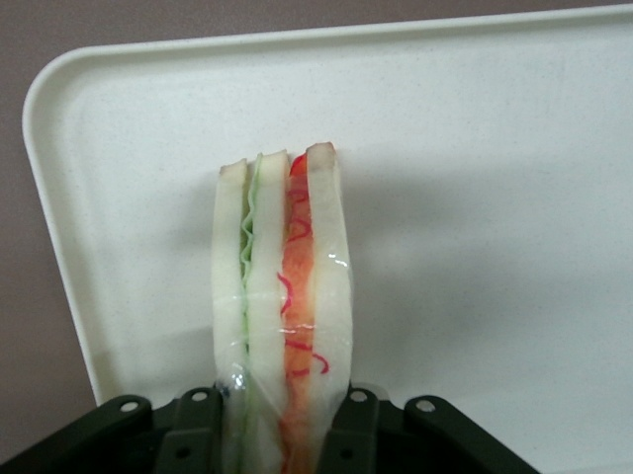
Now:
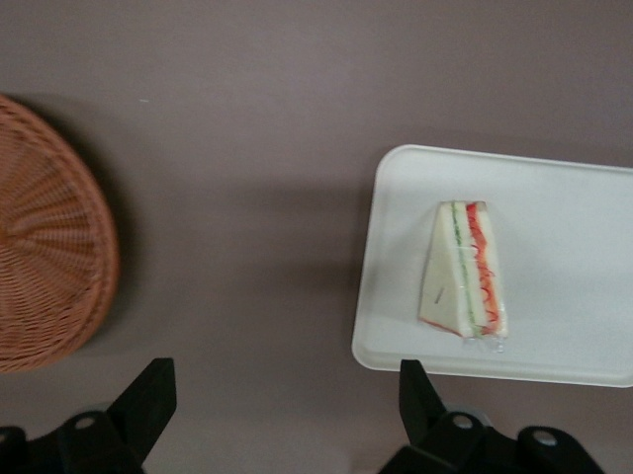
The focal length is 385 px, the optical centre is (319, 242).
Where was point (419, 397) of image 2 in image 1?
on the gripper
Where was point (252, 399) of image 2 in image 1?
out of view
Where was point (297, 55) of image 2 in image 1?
out of view
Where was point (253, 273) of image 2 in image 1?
out of view
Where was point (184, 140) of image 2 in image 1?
out of view
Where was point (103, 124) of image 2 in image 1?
out of view
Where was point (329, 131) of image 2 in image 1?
out of view
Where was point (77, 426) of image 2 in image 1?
on the gripper
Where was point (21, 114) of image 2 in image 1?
out of view
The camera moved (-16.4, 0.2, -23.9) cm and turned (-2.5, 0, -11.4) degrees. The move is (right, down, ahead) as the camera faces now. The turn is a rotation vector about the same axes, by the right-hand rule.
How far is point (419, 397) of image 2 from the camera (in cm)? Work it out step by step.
Same point in image 1: it moves with the camera, so can't triangulate
Depth ≈ 11.8 cm
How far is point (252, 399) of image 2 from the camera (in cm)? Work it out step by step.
Same point in image 1: out of view, so can't triangulate
Depth ≈ 48.4 cm
